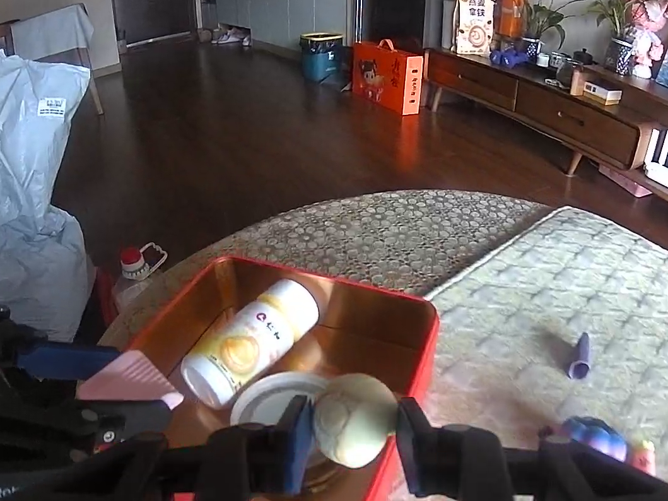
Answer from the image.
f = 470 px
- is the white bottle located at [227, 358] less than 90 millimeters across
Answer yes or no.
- Yes
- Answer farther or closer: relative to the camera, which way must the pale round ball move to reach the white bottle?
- Farther
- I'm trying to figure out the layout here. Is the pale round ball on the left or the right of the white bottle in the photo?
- Right
